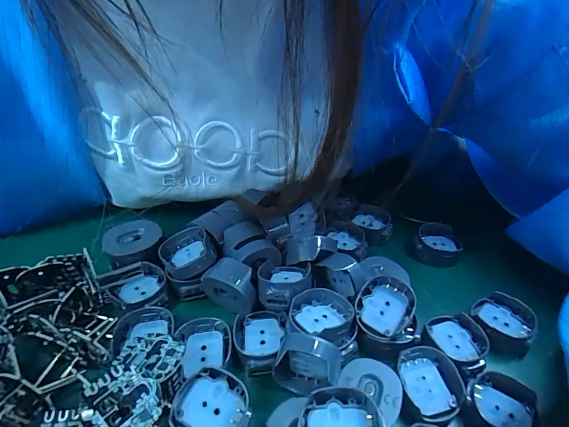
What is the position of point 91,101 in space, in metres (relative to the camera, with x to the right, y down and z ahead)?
(-0.093, -0.054, 0.183)

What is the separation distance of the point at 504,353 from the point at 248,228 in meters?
0.14

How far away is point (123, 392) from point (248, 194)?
0.12m

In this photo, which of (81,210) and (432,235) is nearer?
(432,235)

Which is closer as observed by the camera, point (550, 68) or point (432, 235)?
point (550, 68)

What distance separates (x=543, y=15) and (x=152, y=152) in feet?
0.64

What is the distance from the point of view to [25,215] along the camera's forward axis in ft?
0.75

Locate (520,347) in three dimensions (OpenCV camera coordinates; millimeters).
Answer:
(107, 61, 153)

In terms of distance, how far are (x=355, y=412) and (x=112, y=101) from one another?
17.6 centimetres

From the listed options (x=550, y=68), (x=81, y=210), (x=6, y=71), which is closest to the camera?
(x=550, y=68)

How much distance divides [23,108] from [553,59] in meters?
0.24

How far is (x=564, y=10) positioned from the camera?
0.435ft

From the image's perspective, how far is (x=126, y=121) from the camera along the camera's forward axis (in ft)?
0.62

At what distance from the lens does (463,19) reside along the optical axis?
0.15 m

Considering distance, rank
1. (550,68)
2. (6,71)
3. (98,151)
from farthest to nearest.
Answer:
1. (98,151)
2. (6,71)
3. (550,68)

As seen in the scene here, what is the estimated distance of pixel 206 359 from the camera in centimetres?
15.6

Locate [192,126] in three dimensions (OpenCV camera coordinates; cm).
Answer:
(-4.9, -4.7, 19.9)

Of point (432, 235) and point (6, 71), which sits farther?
point (432, 235)

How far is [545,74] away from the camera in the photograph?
0.15 meters

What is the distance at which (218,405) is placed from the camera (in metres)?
0.14

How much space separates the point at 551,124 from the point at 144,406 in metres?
0.21

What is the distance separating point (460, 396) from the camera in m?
0.14

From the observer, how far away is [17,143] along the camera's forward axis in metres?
0.19
